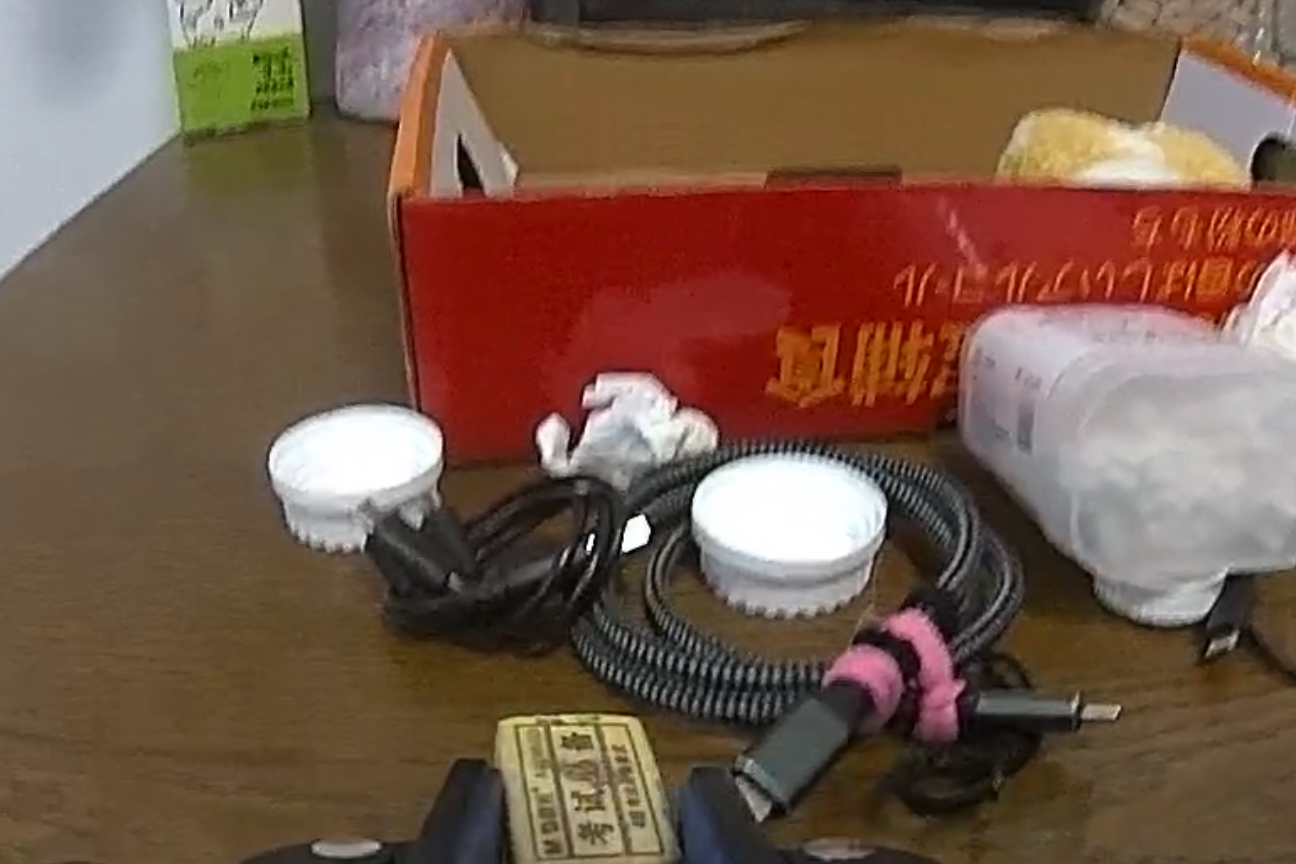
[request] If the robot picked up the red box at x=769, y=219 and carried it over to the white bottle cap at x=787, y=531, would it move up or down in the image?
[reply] down
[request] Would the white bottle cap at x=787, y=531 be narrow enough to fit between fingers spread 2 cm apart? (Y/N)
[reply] N
